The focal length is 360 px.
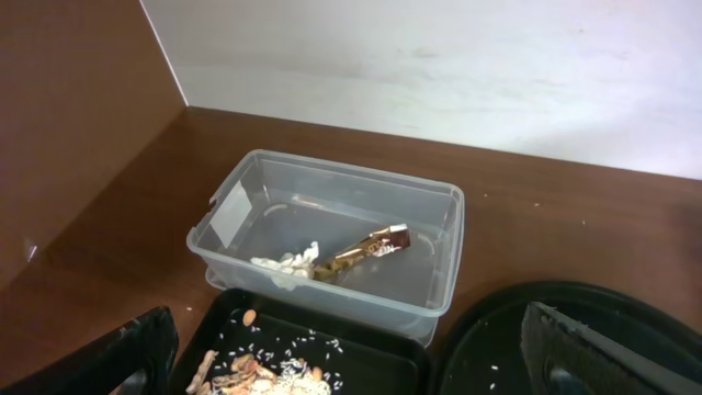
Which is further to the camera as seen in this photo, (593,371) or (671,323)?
(671,323)

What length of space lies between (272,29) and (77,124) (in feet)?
1.18

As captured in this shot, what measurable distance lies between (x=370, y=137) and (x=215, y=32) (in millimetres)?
346

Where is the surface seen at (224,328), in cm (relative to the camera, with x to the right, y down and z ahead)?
(-16.4, 16.7, 45.5)

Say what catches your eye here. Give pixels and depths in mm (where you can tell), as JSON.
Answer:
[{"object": "clear tub", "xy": [432, 273]}, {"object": "white tissue", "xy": [287, 264]}, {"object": "shallow black tray", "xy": [362, 336], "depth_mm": 428}, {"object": "gold-brown wrapper", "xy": [368, 251], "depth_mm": 488}]

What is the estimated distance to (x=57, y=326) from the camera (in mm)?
472

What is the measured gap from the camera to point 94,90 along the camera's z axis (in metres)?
0.60

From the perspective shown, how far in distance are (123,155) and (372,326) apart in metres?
0.57

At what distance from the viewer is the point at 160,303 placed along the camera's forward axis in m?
0.49

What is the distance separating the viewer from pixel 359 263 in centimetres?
50.9

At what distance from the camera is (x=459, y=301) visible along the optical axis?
18.63 inches

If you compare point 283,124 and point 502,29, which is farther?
point 283,124

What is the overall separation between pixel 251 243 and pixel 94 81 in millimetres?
390

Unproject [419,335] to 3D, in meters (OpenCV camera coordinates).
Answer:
(0.080, 0.161, 0.420)

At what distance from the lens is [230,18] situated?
623 mm

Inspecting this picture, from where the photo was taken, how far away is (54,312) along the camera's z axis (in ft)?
1.59

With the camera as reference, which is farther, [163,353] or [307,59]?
[307,59]

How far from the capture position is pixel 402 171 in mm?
637
